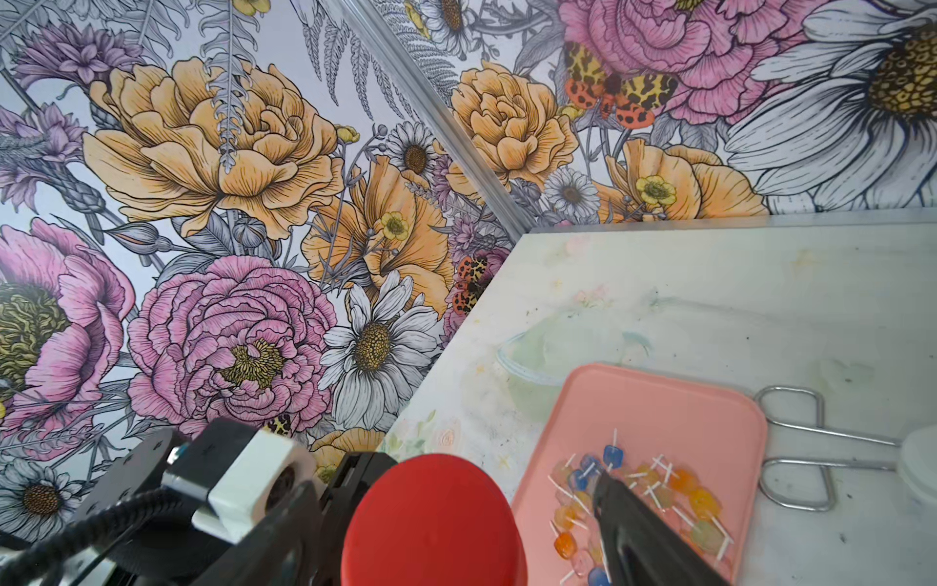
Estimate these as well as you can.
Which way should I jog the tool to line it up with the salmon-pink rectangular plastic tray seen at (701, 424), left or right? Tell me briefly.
Looks like right.
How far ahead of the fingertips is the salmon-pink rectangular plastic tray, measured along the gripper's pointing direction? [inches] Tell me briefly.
About 7.8 inches, forward only.
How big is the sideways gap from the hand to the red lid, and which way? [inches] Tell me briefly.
0.3 inches to the left or so.
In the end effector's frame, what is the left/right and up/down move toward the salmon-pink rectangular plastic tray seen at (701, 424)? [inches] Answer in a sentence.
Move the gripper 10.0 inches to the right and 6.8 inches down.
